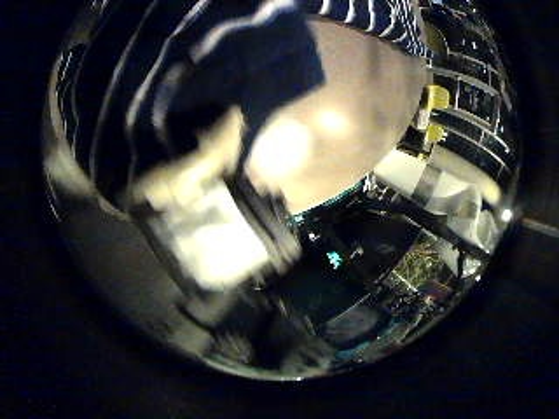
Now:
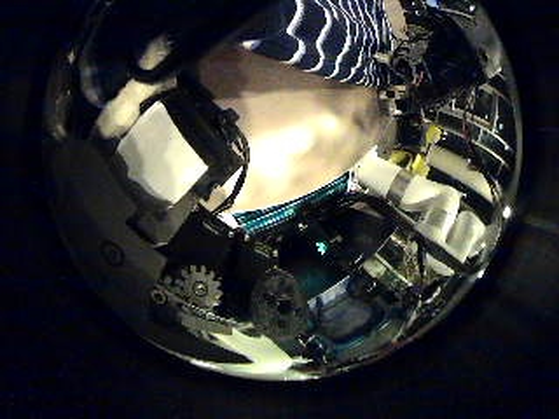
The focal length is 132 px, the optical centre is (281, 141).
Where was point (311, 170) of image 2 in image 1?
[341, 163]
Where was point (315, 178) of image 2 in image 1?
[343, 176]
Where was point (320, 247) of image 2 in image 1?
[333, 258]
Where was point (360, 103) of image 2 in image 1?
[397, 76]
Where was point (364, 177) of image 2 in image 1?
[386, 174]
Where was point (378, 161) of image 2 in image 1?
[401, 155]
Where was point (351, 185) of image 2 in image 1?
[369, 184]
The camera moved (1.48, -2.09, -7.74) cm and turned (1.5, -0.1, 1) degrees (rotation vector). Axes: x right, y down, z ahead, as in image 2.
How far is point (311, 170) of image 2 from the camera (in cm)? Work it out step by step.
Same point in image 1: (341, 163)
Lens distortion: small
With the camera's turn undone = (341, 163) rotated by (-1.5, 0.1, -1) degrees = (342, 166)
Parallax in x = 342 - 311 = 31 px
Pixels from centre = 342 - 281 = 61 px
Depth = (focal length * move right - pixels from centre * move ahead) / parallax = (132 * 1.48 - 61 * (-7.74)) / 31 = (195.36 - (-472.14)) / 31 = 667.5 / 31 = 21.5 cm
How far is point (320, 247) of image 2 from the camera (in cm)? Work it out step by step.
Same point in image 1: (333, 258)
Lens distortion: too large to triangulate
Depth by eye ~ 28.6 cm
